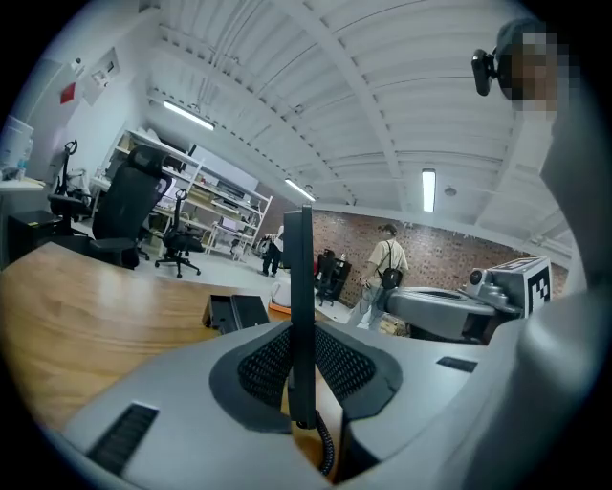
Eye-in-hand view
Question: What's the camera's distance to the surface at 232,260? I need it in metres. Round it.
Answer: 3.3 metres.

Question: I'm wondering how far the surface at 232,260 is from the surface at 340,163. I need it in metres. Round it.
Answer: 3.3 metres.

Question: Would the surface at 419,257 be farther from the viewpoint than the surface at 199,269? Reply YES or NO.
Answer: YES.

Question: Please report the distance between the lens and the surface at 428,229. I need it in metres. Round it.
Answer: 2.6 metres.

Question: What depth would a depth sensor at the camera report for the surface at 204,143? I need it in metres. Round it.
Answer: 2.5 metres.

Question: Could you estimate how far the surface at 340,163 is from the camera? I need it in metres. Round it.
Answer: 2.6 metres.

